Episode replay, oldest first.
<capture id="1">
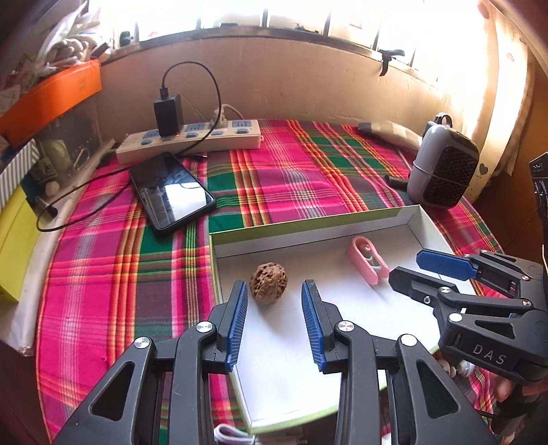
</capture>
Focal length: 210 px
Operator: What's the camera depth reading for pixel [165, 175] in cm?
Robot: 24.8 centimetres or so.
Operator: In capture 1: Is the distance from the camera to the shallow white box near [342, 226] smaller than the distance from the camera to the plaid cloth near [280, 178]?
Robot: Yes
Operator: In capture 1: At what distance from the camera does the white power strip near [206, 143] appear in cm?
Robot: Somewhere near 29.8 centimetres.
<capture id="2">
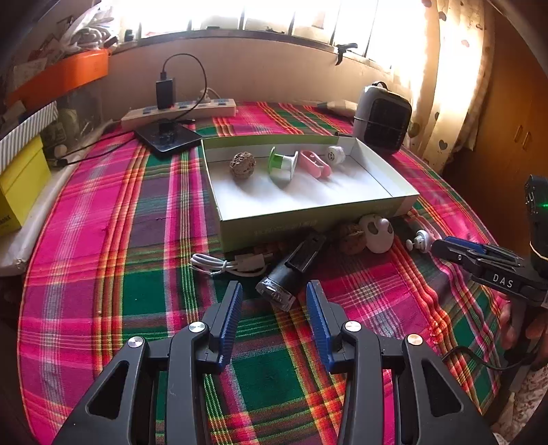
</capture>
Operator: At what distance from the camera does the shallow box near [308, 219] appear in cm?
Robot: Estimated at 17.1 centimetres.
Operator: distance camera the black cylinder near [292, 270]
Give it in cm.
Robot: 14.0 centimetres, roughly.
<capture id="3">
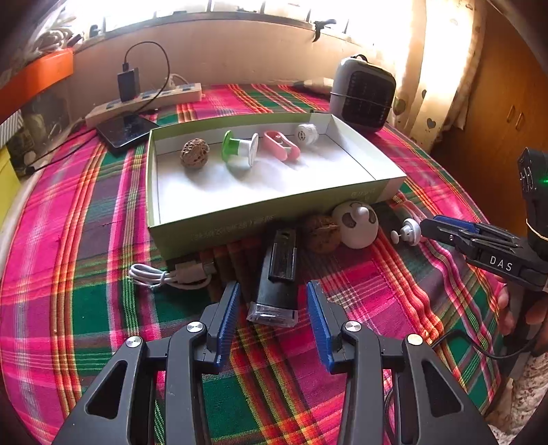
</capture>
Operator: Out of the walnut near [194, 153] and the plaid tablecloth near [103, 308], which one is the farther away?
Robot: The walnut is deeper.
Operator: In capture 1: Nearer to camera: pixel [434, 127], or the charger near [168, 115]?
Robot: It's pixel [434, 127].
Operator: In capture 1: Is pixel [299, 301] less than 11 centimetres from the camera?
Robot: No
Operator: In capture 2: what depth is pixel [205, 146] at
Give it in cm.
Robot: Pixel [205, 146] sits about 23.2 centimetres away.
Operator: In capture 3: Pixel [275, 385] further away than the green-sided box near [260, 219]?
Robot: No
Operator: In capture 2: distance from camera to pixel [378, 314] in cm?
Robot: Roughly 14.7 centimetres.
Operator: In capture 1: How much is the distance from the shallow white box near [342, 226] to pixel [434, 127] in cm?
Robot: That's roughly 20.4 centimetres.
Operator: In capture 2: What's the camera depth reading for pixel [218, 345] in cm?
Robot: Looks like 7.2 centimetres.
